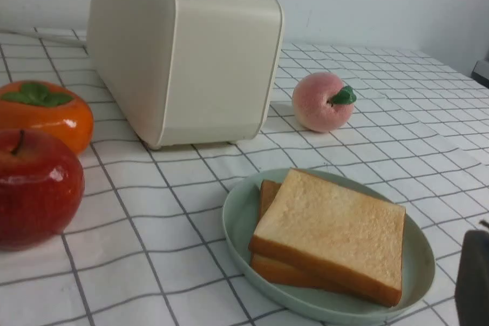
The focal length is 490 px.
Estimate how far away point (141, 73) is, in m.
0.452
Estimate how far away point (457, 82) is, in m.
1.011
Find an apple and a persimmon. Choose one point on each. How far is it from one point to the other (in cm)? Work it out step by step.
Apple: pixel (20, 171), depth ≈ 29.4 cm
Persimmon: pixel (29, 104), depth ≈ 38.6 cm
Gap across the image ≈ 6.6 cm
Depth gap = 38.6 - 29.4 = 9.2 cm
Distance = √(gap across the image² + depth gap²) = √(6.6² + 9.2²) = 11.3 cm
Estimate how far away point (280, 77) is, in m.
0.743
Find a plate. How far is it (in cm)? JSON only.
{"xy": [327, 306], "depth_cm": 34.1}
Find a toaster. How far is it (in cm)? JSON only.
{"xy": [185, 27], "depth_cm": 41.0}
